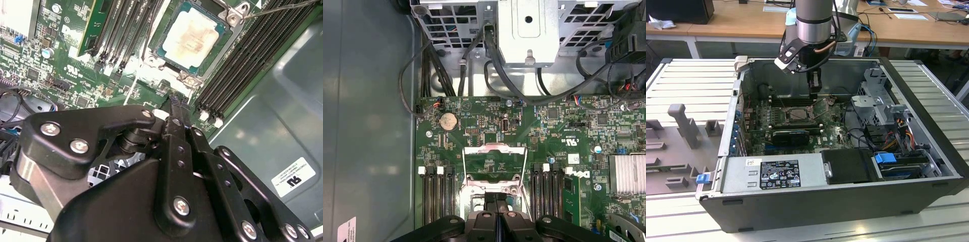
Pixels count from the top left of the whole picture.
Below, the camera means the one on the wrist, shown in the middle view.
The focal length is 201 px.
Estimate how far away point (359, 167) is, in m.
0.132
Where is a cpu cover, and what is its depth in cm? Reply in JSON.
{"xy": [494, 149], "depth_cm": 22.0}
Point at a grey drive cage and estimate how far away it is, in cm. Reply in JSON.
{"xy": [528, 30], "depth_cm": 15.9}
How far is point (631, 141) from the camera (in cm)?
23.1
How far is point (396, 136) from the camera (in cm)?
19.2
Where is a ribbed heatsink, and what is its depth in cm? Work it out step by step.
Pixel: (628, 174)
Endpoints: (627, 154), (627, 194)
Size in the image = 194 - 154 = 40 px
Real size ≈ 4.3 cm
Distance = focal length × real size / size in the image = 201 × 4.3 / 40 = 21.6 cm
